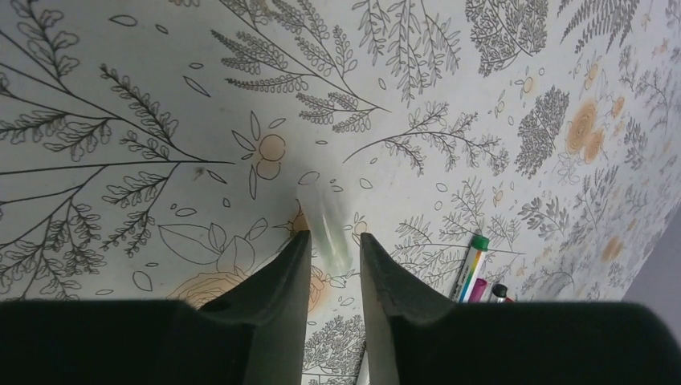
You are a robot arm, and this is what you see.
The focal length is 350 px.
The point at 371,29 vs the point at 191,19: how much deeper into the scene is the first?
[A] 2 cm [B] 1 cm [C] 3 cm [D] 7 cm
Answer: [C] 3 cm
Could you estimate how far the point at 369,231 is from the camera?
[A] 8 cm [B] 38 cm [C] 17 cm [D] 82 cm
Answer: [C] 17 cm
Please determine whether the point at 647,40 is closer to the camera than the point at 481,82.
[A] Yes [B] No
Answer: [B] No
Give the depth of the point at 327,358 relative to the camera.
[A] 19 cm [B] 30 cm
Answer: [A] 19 cm
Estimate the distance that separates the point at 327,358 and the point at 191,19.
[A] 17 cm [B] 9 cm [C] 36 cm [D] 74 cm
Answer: [A] 17 cm
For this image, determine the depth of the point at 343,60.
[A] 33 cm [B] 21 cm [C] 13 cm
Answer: [C] 13 cm
